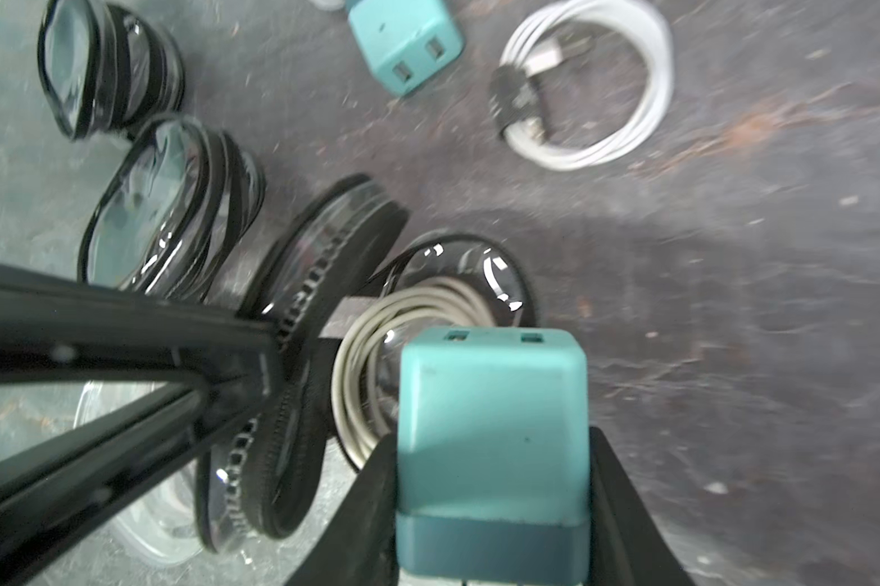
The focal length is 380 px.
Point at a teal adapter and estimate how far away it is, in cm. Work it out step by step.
Pixel: (409, 39)
Edge pixels: (357, 42), (443, 0)
Span in the image = sqrt((443 - 357)^2 + (42 - 0)^2) = 96 px
True span ≈ 4.2 cm
Depth = focal length * true span / span in the image = 380 * 4.2 / 96 = 16.6 cm
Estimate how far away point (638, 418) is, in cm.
13.1
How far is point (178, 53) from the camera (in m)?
0.262
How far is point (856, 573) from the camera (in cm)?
10.7
